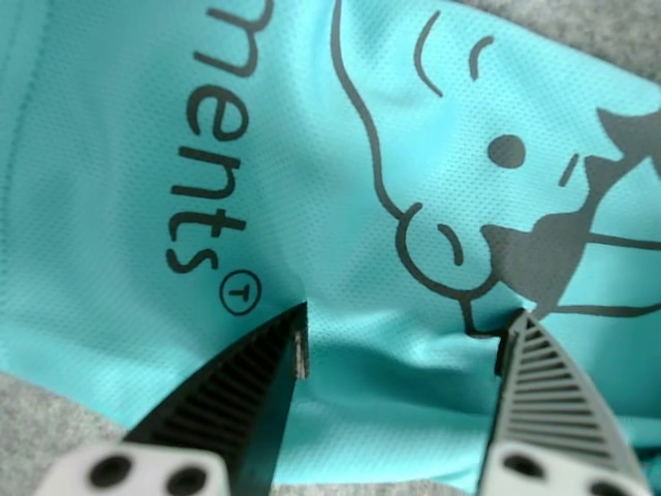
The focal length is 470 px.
**Say whether point x=40, y=443 is located less than 3 inches from the camera that shot this. Return JSON.**
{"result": false}

**Which one is more distant from the lens: point x=35, y=427 or point x=529, y=343? Return JSON.**
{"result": "point x=35, y=427"}

**Is point x=265, y=330 out past 2 inches from the camera? Return JSON.**
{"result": true}

**Need the camera-distance difference: point x=48, y=156 minus point x=571, y=414. In inches, please. Return JSON.**
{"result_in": 1.1}

**Is the camera more than 8.6 inches away from point x=158, y=376? Return JSON.**
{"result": false}

**Calculate the distance from point x=40, y=443 to point x=158, y=376. In inches, please. Return JSON.**
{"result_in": 2.1}

